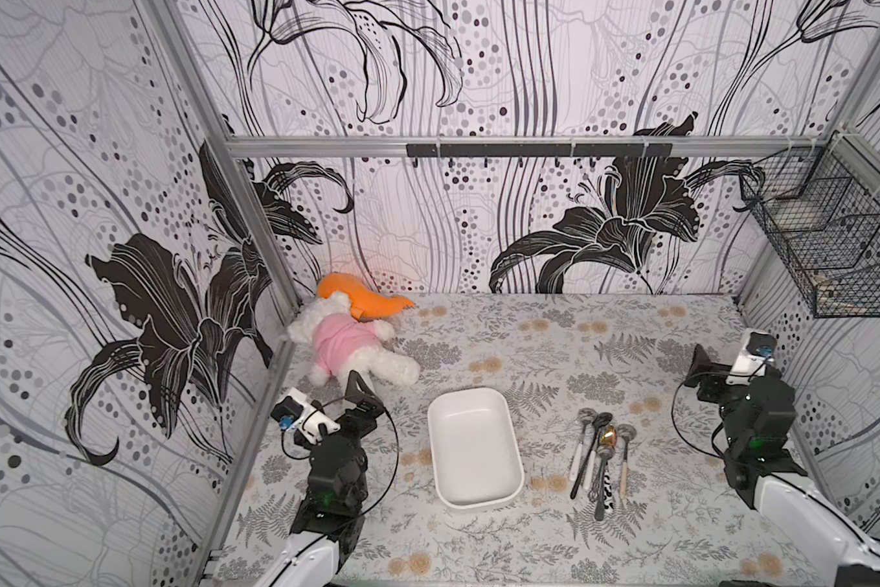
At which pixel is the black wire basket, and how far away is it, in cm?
(844, 234), 90.0 cm
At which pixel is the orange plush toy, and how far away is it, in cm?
(364, 301), 117.4 cm
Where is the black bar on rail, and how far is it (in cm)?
(433, 149), 92.7 cm
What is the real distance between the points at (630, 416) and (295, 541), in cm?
69.2
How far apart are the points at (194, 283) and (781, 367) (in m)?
1.270
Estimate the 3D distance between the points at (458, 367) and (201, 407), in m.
0.519
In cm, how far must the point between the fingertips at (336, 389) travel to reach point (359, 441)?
11.2
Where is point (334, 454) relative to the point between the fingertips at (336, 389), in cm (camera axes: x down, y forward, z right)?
6.8, -18.8, 6.1
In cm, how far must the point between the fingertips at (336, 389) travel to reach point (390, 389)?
25.7
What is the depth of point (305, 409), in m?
0.688
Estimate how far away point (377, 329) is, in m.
1.094
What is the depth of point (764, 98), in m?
0.893
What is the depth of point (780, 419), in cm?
61.9
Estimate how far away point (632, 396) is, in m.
1.050
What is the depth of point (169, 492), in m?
0.823
